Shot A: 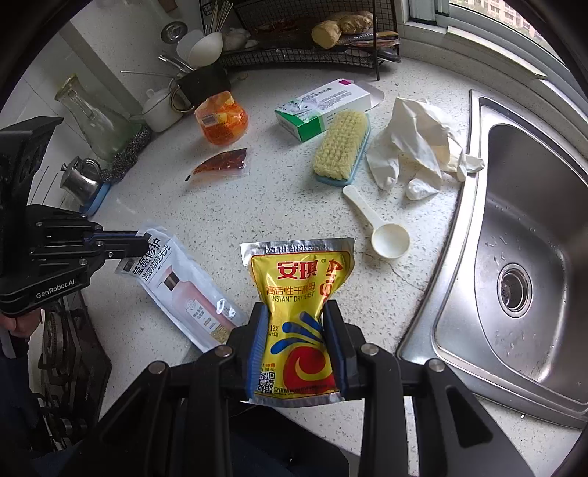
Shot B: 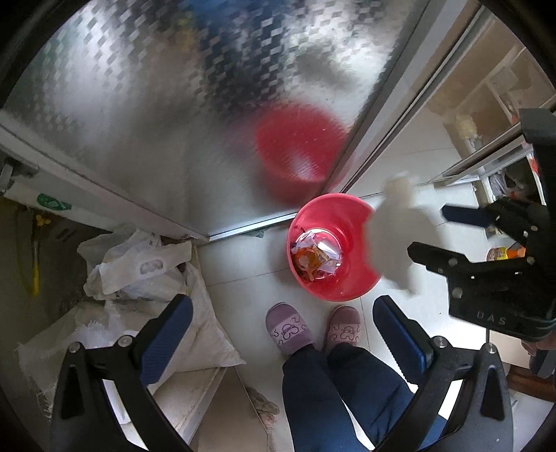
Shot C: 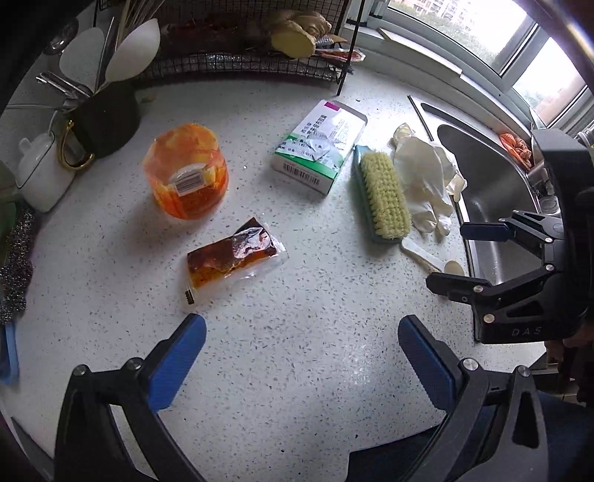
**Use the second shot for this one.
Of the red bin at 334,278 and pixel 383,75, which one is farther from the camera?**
The red bin at 334,278, by depth.

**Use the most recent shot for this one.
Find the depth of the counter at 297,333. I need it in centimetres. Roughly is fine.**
Approximately 15 cm.

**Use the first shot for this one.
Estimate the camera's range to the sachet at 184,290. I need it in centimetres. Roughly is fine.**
It's roughly 19 cm from the lens.

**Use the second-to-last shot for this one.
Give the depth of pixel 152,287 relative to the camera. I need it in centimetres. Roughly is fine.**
It's roughly 33 cm from the lens.

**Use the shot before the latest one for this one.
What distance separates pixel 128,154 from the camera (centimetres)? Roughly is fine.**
Roughly 13 cm.

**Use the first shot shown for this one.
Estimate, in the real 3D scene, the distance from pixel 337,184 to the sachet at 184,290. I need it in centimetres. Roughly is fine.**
18 cm or so.

